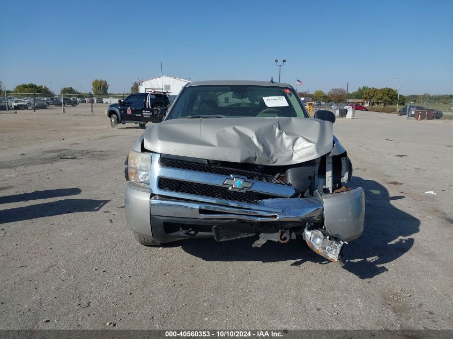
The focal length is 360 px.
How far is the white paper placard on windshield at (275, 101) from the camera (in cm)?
489.5
